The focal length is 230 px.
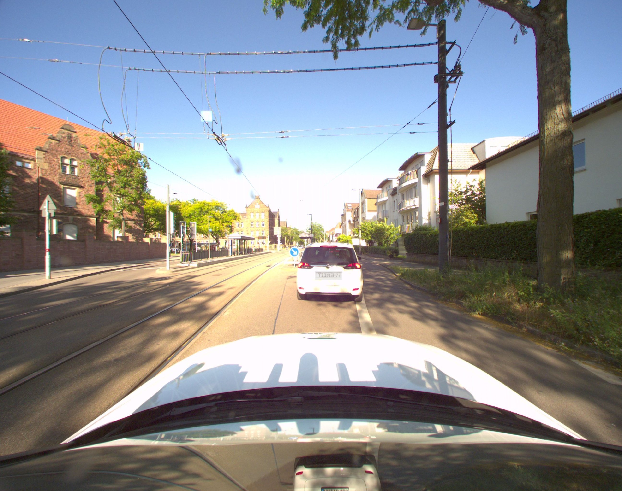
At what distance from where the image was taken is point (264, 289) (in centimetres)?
834

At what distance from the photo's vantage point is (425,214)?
80.8 feet

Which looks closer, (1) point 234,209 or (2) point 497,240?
(2) point 497,240

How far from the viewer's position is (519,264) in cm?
587

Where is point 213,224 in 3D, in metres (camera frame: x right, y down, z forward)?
(-25.13, -4.90, 57.22)

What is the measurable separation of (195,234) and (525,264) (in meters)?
48.6

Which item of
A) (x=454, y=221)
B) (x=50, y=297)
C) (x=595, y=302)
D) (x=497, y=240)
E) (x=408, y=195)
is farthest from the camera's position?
(x=408, y=195)

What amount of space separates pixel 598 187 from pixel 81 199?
49.4 metres

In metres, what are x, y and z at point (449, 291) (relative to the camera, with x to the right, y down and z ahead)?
(3.67, 1.29, 6.39)

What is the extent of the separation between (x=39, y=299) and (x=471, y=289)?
1255cm

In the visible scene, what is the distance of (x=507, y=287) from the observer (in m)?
5.27

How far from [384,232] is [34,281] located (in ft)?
89.4

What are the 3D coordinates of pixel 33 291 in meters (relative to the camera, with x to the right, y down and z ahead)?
(-10.60, 1.77, 8.77)

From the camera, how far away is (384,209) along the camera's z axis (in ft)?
121

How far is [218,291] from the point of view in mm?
8051

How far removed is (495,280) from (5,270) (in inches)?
965

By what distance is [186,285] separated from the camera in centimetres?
945

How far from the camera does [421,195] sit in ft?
81.9

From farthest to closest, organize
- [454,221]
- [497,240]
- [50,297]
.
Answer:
[454,221] > [497,240] > [50,297]

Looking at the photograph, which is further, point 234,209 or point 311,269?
point 234,209

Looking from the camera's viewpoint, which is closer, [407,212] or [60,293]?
[60,293]

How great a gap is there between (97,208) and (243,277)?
3071 centimetres

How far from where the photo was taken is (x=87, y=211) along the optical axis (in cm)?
3208
